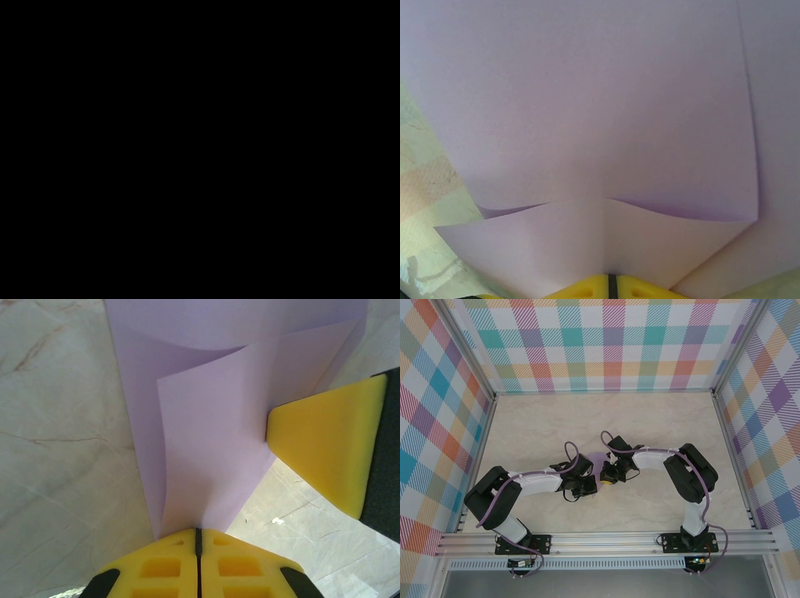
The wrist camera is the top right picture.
In this image, the depth of the paper near (596, 95) is roughly 65 millimeters.
From the hand camera's perspective, the paper near (596, 95) is offset from the gripper centerline by 57 millimeters up.
